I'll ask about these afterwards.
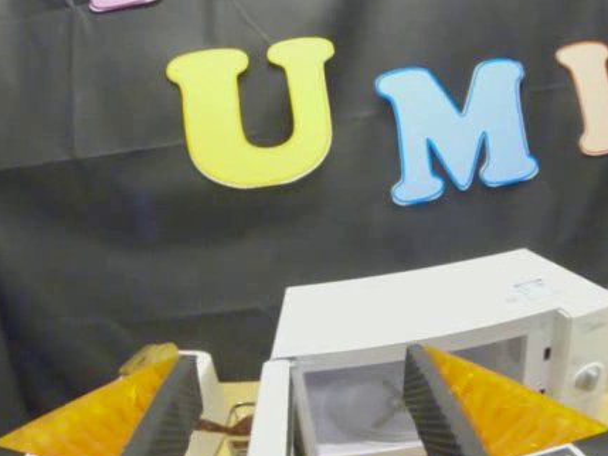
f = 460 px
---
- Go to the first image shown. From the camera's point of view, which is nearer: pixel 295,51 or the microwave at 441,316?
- the microwave at 441,316
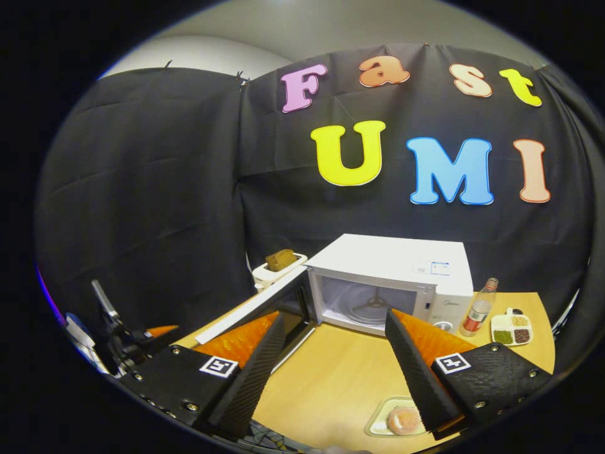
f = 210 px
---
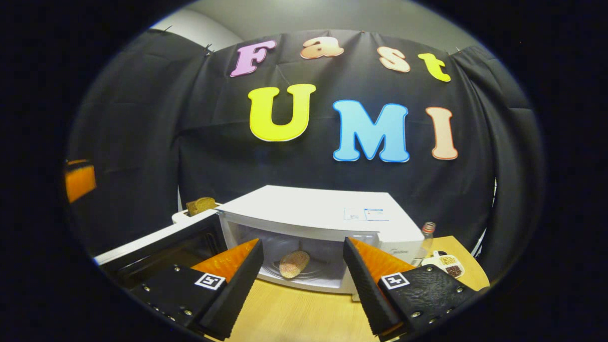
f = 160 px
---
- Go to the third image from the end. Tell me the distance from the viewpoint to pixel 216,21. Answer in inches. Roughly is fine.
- roughly 35in
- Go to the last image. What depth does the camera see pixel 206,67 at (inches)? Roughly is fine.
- roughly 29in
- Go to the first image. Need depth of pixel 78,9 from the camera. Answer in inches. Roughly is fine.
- roughly 33in
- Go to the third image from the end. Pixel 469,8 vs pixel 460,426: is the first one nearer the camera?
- nope
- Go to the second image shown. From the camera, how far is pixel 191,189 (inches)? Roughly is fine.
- roughly 43in
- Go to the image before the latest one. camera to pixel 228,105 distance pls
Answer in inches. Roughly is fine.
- roughly 39in
